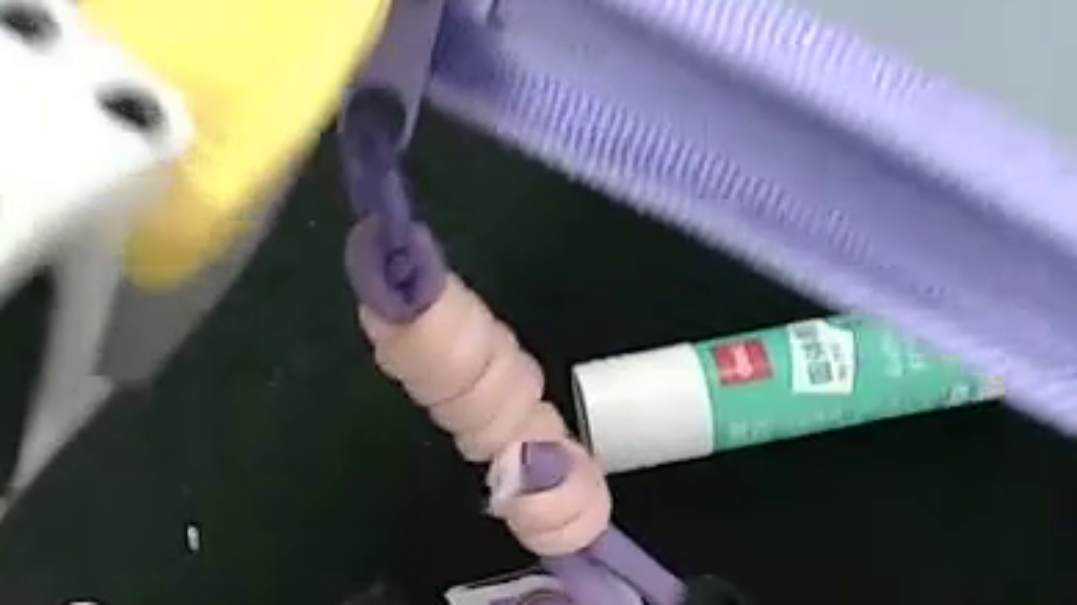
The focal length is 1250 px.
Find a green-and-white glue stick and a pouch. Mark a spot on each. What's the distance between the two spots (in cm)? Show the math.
Green-and-white glue stick: pixel (689, 401), depth ≈ 22.0 cm
Pouch: pixel (769, 31), depth ≈ 12.4 cm
Offset across the image ≈ 3.2 cm
Depth offset = 22.0 - 12.4 = 9.6 cm
Straight-line distance = √(offset across the image² + depth offset²) = √(3.2² + 9.6²) = 10.1 cm
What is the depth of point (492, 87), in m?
0.14
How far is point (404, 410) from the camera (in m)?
0.23
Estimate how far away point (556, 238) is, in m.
0.24
